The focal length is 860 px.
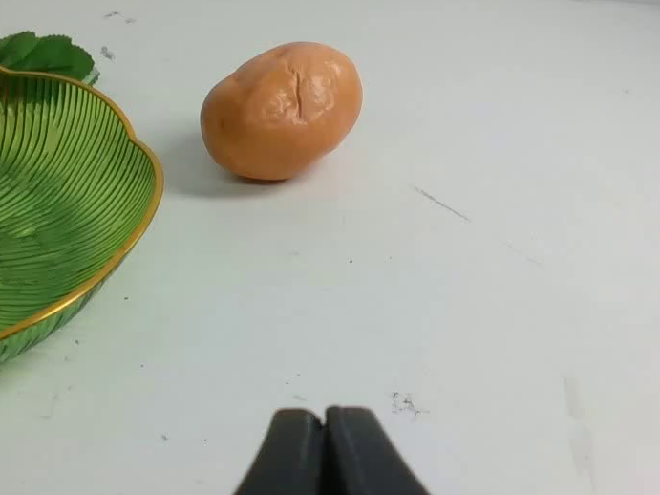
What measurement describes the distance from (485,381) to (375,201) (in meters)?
0.131

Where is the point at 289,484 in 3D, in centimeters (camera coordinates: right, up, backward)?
(-0.4, -2.5, -9.3)

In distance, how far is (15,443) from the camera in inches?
11.51

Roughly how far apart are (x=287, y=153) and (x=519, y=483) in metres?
0.193

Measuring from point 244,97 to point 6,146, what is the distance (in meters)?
0.126

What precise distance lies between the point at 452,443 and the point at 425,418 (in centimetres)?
1.5

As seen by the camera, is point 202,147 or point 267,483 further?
point 202,147

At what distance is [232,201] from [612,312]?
18.6 cm

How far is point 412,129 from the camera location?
1.680 ft

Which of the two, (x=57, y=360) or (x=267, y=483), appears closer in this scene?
(x=267, y=483)

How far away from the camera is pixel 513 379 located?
34.7 centimetres

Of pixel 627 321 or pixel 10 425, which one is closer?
pixel 10 425

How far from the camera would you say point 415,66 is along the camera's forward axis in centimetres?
58.8

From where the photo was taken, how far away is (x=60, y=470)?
0.285 m

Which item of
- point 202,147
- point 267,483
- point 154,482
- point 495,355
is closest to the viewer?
point 267,483

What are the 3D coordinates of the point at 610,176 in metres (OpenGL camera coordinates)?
(0.156, 0.040, -0.491)

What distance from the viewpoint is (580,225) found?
0.445 meters

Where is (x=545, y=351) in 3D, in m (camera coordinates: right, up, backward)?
(0.089, -0.043, -0.363)

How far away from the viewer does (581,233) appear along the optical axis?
1.443 ft

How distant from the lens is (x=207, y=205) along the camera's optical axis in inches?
16.70

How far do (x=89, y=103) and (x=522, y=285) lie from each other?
223 millimetres

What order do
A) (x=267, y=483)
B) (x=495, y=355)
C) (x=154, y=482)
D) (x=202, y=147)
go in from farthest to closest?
(x=202, y=147)
(x=495, y=355)
(x=154, y=482)
(x=267, y=483)

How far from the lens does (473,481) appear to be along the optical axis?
303 millimetres
